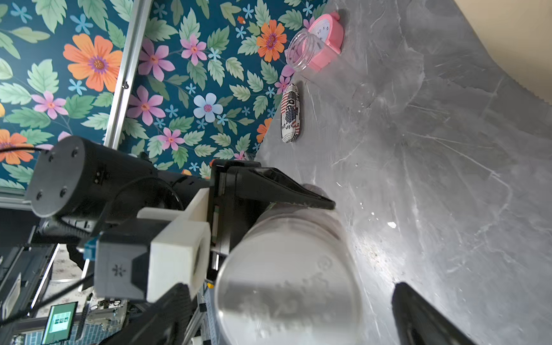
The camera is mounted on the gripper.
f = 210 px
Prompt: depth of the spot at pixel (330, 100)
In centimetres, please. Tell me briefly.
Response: Around 49.7 centimetres.

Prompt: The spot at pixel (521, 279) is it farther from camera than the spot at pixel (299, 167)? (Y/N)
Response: N.

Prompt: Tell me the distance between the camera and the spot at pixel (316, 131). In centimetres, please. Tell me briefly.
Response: I'd say 51.4 centimetres.

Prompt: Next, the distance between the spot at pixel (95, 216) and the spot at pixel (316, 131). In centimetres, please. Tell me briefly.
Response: roughly 43.6 centimetres

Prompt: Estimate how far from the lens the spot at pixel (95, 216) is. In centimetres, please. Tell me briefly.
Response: Roughly 17.4 centimetres from the viewpoint.

